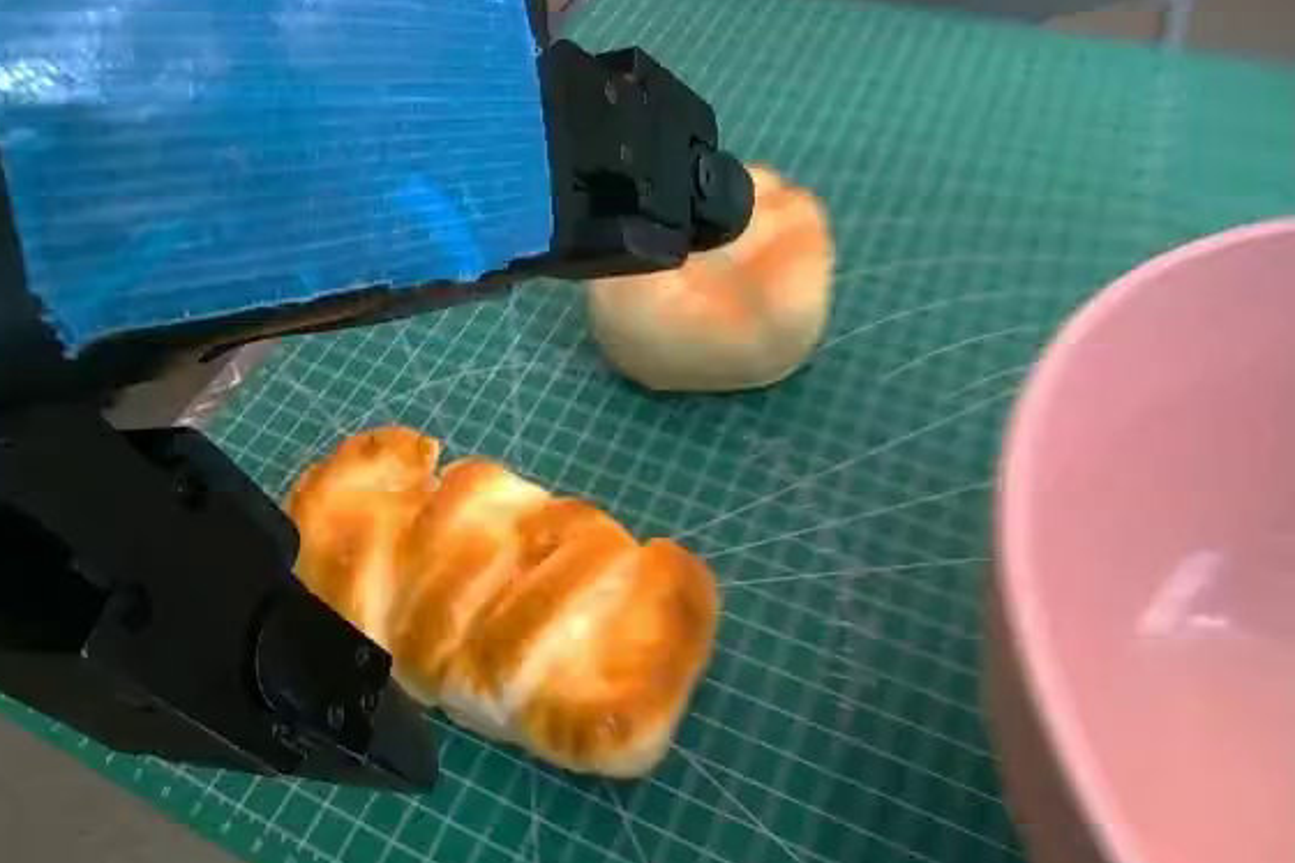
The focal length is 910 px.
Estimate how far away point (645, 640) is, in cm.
19.2
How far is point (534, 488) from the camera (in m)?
0.218
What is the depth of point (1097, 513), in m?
0.200
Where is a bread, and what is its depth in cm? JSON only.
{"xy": [520, 612], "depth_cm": 19.3}
